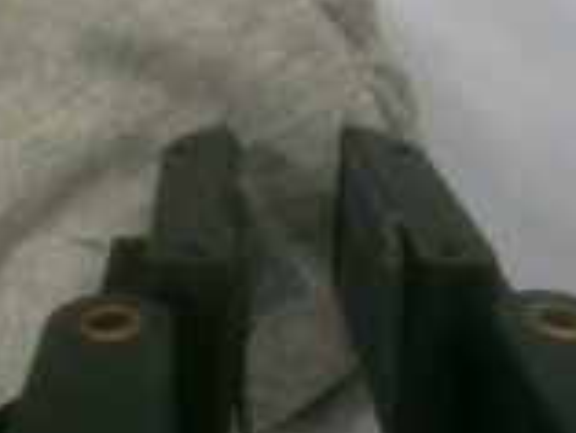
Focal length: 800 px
Input: If I'm looking through this camera, how far away is the grey sock seen at column 133, row 155?
Output: 0.096 m
Input: how far apart the surface at column 365, row 266 and the grey sock seen at column 133, row 155
Output: 0.032 m
Input: How far does the surface at column 185, row 258 lie from the point of view of this shot?
Output: 0.071 m
Input: Work out how far the surface at column 544, row 111 is from the surface at column 265, row 86.
Output: 0.065 m
